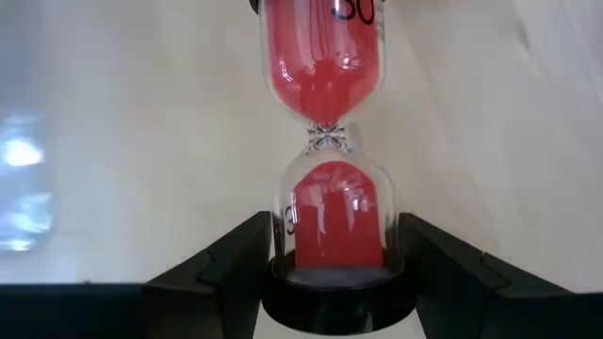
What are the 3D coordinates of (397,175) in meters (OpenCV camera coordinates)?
(0.046, 0.001, 0.152)

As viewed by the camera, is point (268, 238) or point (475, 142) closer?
point (268, 238)

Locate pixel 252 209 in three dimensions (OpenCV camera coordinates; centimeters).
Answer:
(-2.9, 2.1, 17.4)

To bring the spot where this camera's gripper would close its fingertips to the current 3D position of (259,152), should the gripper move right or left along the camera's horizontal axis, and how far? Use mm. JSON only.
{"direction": "left", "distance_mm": 36}

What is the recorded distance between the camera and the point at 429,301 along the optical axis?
0.082m

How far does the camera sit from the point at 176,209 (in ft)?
0.624

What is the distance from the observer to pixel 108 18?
226mm

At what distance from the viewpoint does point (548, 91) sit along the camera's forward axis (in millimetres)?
136

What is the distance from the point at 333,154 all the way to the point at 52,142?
0.802 feet

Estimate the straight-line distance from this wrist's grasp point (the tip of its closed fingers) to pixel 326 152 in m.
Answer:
0.029

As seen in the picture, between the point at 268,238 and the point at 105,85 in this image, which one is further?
the point at 105,85

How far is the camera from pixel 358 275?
0.087 m

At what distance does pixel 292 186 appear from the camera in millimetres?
97

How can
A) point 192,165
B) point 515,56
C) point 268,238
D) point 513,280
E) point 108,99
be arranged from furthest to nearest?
point 108,99, point 192,165, point 515,56, point 268,238, point 513,280

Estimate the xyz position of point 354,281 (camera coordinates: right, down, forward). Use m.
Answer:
(0.014, 0.030, 0.085)

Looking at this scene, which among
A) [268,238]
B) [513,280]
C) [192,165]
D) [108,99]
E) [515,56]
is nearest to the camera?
[513,280]

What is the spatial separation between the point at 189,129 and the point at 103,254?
0.105m

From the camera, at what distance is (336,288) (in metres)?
0.079

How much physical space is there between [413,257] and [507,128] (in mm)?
91

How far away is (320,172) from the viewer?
94mm

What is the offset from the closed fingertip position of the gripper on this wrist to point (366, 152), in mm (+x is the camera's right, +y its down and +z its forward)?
(22, -30, 49)

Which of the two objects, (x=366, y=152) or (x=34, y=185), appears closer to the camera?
(x=366, y=152)

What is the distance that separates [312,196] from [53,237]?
230 mm

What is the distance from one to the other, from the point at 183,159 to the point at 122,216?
2.36 inches

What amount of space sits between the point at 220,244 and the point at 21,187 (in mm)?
256

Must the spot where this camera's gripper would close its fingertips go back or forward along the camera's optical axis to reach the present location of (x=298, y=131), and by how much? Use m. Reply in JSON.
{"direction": "forward", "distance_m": 0.061}

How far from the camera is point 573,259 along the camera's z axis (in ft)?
0.417
